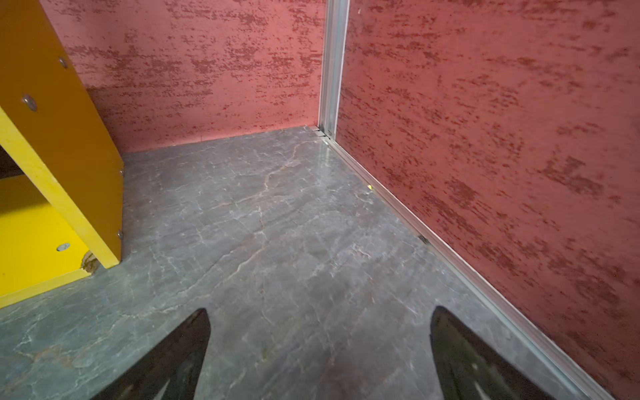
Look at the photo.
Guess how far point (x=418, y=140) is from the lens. 34.1 cm.
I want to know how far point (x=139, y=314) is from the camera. 19.6 cm.
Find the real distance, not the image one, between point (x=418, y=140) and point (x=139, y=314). 38.5 cm.
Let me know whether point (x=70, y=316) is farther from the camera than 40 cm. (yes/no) No.
